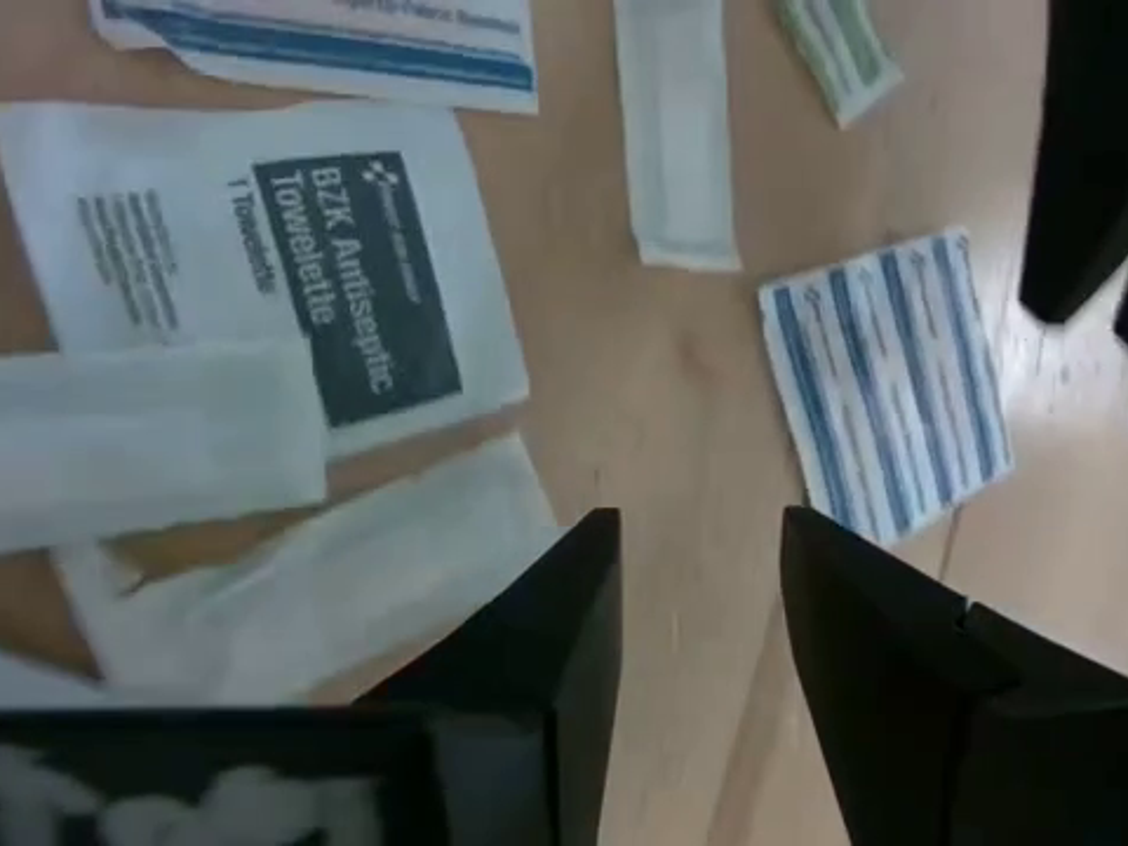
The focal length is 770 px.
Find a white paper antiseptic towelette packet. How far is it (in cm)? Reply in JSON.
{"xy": [297, 247], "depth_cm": 10.4}
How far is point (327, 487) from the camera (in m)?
0.106
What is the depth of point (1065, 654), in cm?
6.6
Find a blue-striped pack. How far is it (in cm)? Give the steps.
Pixel: (887, 374)
Edge pixels: (854, 256), (926, 524)
Size in the image = sqrt((926 - 854)^2 + (524 - 256)^2) = 278 px
Actual size: about 6.0 cm
Depth = focal length * actual size / size in the image = 770 * 6.0 / 278 = 16.6 cm
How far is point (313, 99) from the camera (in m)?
0.106
